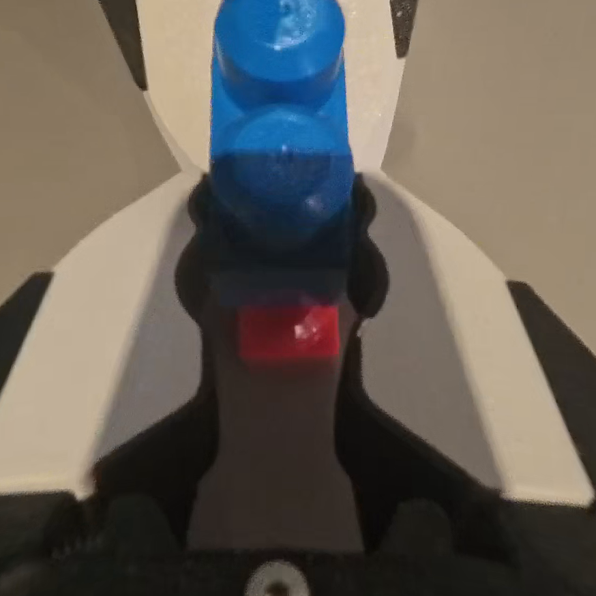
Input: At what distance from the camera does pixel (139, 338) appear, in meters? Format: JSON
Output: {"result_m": 0.082}
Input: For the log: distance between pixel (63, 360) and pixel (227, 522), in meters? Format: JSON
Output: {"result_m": 0.142}
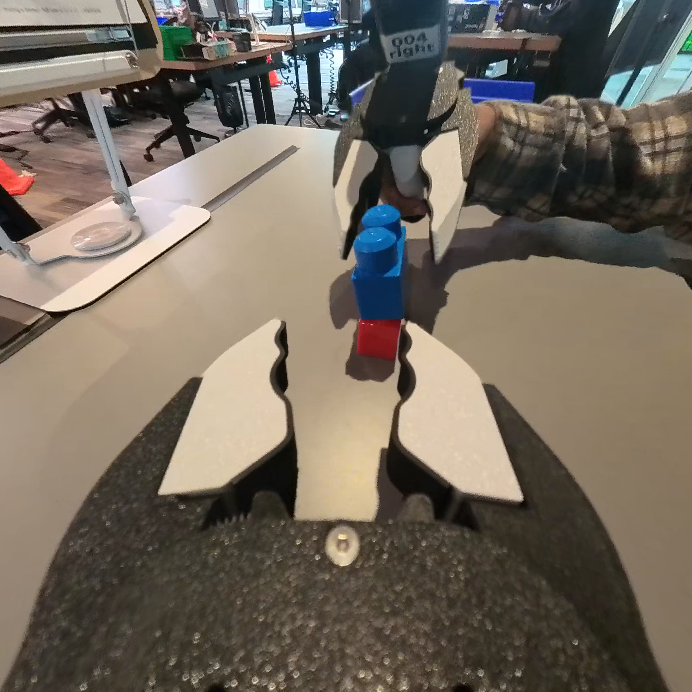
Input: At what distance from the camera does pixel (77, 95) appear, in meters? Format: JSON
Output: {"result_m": 3.182}
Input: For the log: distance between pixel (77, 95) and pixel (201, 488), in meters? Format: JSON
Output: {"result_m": 5.090}
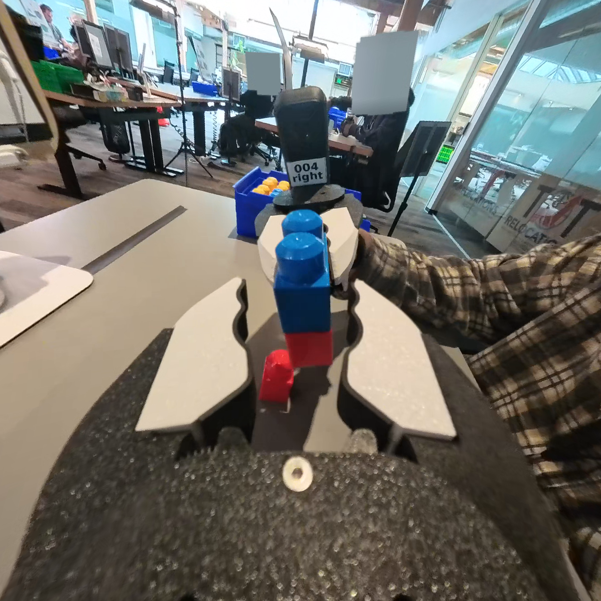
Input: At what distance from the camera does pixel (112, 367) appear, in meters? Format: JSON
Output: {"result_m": 0.270}
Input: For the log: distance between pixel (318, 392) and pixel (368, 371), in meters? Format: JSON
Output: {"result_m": 0.237}
